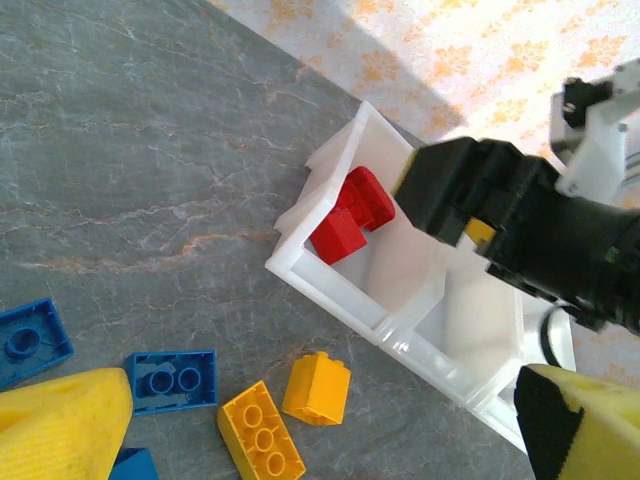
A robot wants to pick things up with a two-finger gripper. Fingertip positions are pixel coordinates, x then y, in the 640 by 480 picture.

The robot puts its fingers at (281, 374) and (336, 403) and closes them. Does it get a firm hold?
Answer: Yes

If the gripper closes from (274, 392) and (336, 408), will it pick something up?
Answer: Yes

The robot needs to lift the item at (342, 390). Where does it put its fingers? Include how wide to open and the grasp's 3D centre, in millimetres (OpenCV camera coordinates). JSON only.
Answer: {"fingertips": [[259, 384], [351, 397]], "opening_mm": 85, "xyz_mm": [-5, 111, 291]}

